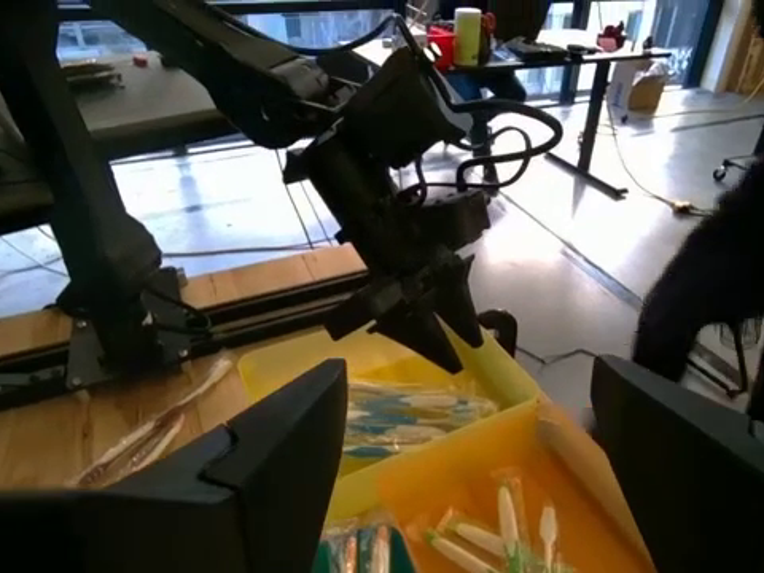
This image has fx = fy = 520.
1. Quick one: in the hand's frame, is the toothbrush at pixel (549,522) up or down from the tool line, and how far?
27.9cm down
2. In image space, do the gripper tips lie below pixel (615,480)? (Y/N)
N
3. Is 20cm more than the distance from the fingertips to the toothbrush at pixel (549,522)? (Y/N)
N
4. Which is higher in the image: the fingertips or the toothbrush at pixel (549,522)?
the fingertips
